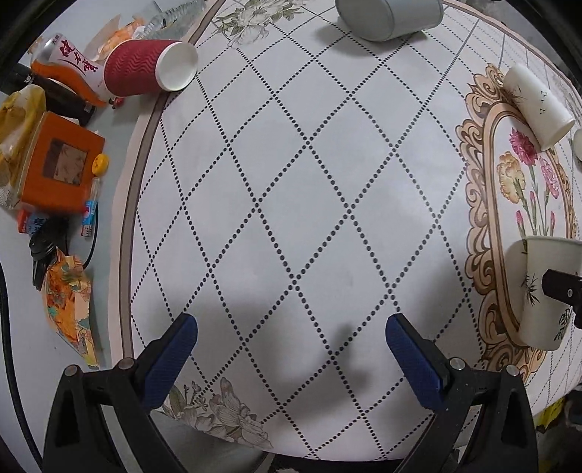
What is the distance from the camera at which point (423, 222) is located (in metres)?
0.146

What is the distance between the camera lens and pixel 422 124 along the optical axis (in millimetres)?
153

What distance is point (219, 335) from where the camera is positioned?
0.163m

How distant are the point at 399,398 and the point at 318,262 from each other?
0.425 feet

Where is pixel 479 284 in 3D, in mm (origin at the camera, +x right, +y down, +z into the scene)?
(148, 35, 131)

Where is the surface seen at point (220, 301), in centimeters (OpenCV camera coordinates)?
(-5.5, 5.0, 16.6)

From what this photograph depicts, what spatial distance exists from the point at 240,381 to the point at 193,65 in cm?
32.8

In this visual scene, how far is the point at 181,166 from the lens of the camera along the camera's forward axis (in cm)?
18.7

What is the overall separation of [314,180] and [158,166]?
154 millimetres

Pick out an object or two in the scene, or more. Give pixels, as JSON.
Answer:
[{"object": "orange box", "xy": [60, 166]}, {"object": "grey cup", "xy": [389, 13]}, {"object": "red ripple cup", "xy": [150, 68]}]

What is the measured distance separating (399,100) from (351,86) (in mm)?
43

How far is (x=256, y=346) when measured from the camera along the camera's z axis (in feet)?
0.515

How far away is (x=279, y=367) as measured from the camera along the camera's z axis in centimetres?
15.2

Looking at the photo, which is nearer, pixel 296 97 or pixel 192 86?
pixel 296 97

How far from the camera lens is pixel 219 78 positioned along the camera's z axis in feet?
0.638

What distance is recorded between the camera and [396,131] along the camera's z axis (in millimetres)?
156
